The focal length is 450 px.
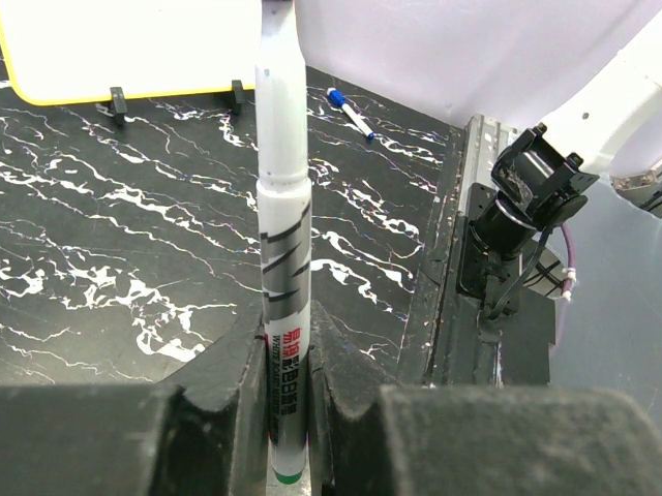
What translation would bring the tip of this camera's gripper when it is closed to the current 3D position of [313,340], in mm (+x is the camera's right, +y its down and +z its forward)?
(10, 2, -44)

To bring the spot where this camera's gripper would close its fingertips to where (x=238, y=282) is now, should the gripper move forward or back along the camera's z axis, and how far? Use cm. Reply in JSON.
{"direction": "forward", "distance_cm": 27.0}

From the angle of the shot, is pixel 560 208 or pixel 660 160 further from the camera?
pixel 660 160

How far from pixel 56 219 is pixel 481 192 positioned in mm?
506

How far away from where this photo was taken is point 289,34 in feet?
0.23

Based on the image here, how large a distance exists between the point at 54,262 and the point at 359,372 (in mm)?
378

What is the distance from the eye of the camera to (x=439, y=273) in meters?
0.51

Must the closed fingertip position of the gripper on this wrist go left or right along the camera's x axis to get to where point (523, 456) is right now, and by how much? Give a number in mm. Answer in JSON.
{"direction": "right", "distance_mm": 28}

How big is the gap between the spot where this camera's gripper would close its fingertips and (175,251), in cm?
30.2

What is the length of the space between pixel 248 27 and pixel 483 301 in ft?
1.44

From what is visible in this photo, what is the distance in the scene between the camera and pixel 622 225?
26.74 inches

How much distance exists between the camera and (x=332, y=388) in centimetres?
7.6

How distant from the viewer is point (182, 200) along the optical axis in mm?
460

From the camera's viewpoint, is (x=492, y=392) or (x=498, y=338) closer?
(x=492, y=392)

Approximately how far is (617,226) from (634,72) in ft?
1.10

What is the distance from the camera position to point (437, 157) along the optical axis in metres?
0.65

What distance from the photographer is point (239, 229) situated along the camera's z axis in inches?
18.05

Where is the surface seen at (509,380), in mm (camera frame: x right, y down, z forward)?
(169, 127, 439)

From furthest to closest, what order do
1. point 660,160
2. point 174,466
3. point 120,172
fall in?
point 660,160
point 120,172
point 174,466

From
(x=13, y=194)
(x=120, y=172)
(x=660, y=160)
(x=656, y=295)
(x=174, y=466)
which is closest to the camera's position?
(x=174, y=466)

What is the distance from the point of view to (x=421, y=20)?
2.225ft

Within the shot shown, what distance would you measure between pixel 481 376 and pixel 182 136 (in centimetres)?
41.9

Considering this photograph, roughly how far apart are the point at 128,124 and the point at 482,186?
1.508 feet

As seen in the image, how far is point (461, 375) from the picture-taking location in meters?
0.43

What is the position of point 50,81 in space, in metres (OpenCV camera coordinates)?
(-0.302, -0.180, 0.455)

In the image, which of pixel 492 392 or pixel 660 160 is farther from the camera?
pixel 660 160

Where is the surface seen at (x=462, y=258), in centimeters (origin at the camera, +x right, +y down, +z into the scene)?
(14.8, 1.2, 51.8)
